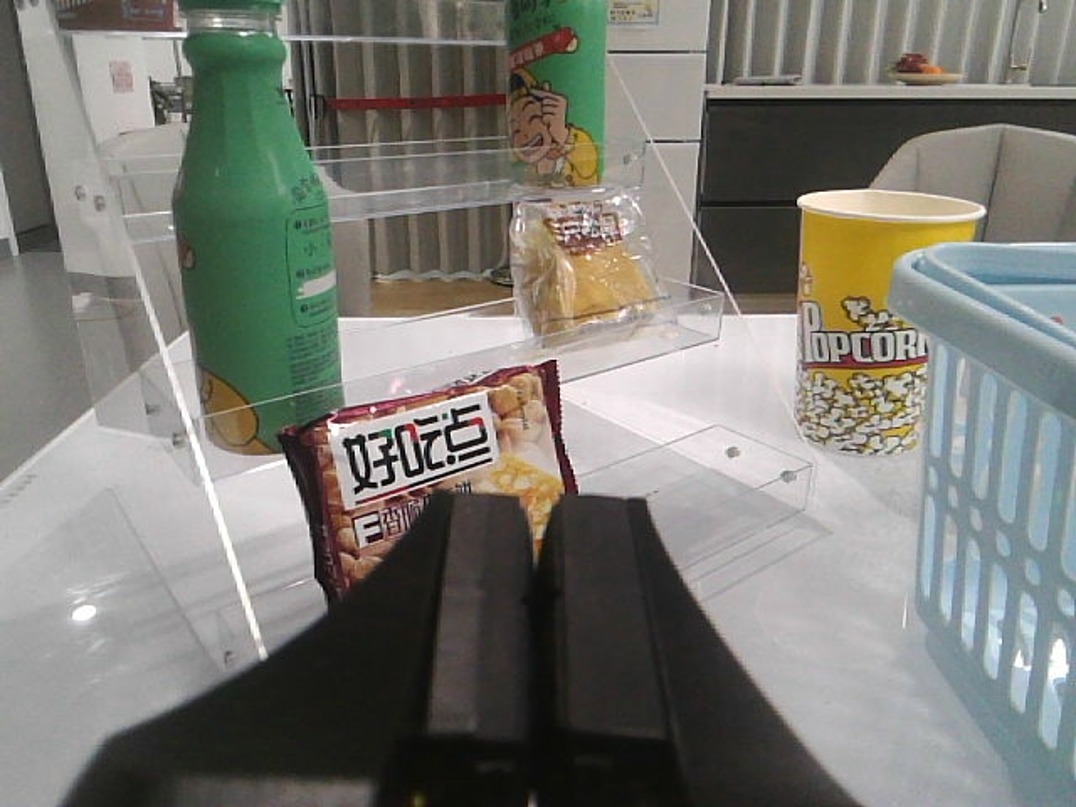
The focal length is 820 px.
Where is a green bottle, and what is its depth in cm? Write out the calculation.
Position in the image: (258, 253)
Endpoints: (173, 231), (330, 219)
Size in pixels = sqrt((330 - 173)**2 + (231 - 219)**2) = 157 px
True size ~ 6.5 cm
Depth = focal length * true size / size in pixels = 820 * 6.5 / 157 = 33.9 cm
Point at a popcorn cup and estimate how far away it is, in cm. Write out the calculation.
Position in the image: (873, 321)
Endpoints: (888, 453), (892, 193)
Size in pixels = sqrt((892 - 888)**2 + (453 - 193)**2) = 260 px
True size ~ 19.1 cm
Depth = focal length * true size / size in pixels = 820 * 19.1 / 260 = 60.2 cm
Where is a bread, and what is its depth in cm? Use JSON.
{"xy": [584, 271], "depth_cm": 49.7}
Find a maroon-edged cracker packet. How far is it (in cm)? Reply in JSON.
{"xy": [446, 469], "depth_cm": 37.4}
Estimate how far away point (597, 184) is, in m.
0.552
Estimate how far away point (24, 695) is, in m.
0.374
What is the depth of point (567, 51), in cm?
50.8
